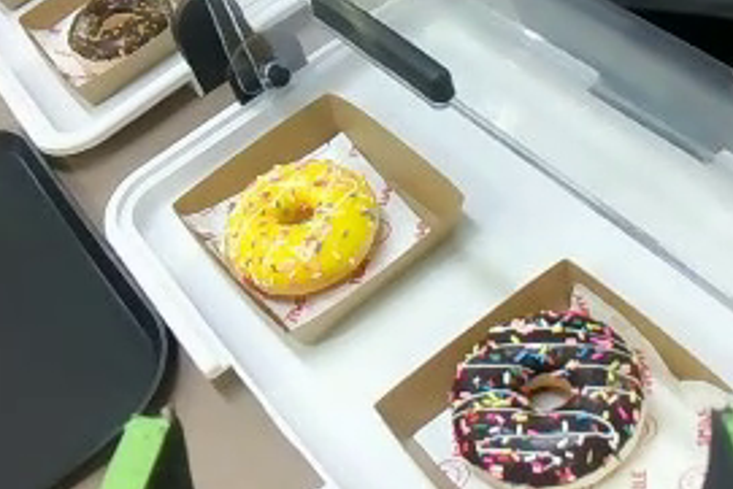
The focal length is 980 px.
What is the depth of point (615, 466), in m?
0.42
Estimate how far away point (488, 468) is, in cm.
43.2
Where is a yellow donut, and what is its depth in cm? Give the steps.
Pixel: (304, 225)
Edge pixels: (231, 263), (371, 193)
Size in pixels = √((371 - 231)² + (263 - 193)²) = 157 px
Physical size ≈ 9.1 cm
Distance from the camera = focal length × physical size / size in pixels = 980 × 9.1 / 157 = 56.8 cm
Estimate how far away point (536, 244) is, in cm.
54.9
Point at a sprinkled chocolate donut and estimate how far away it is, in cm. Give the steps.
Pixel: (555, 449)
Edge pixels: (453, 402), (642, 402)
Size in pixels = 642 - 453 = 189 px
Physical size ≈ 8.9 cm
Distance from the camera = focal length × physical size / size in pixels = 980 × 8.9 / 189 = 46.1 cm
